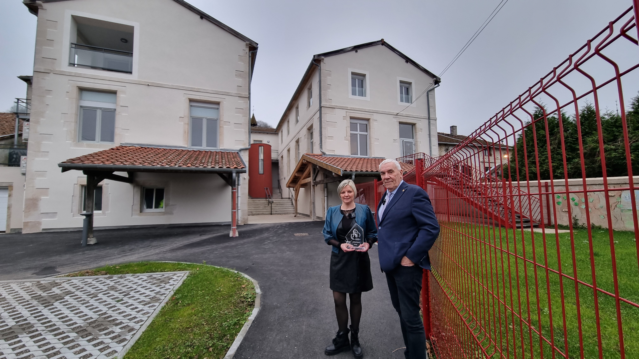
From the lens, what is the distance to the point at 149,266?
17.7ft

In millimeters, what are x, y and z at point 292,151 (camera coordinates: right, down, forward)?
(-1946, -2039, 19297)

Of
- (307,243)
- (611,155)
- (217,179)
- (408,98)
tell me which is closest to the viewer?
(611,155)

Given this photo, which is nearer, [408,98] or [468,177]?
[468,177]

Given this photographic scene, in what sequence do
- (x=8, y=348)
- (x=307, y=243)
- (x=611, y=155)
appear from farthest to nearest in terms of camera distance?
(x=307, y=243) > (x=611, y=155) > (x=8, y=348)

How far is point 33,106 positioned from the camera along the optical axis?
382 inches

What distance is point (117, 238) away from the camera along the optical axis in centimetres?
862

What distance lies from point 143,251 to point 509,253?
8.06 meters

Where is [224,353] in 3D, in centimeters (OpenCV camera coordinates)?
(-95, 174, 264)

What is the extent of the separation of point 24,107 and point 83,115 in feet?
17.7

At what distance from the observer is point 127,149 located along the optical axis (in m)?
9.84

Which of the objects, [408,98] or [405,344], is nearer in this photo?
[405,344]

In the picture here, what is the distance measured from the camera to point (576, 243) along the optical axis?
235 inches

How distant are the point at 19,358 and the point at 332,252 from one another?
126 inches

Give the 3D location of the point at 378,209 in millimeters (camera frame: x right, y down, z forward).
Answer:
(556, 280, 2508)

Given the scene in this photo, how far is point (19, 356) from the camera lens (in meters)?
2.58

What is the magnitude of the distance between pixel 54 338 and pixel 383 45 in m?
16.2

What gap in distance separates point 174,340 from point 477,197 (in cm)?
325

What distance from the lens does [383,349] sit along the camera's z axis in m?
2.70

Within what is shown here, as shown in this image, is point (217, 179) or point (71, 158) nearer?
point (71, 158)

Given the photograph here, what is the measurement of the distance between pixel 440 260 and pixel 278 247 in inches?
205

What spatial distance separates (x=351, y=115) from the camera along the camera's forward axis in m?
13.7

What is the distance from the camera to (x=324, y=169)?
1266 cm
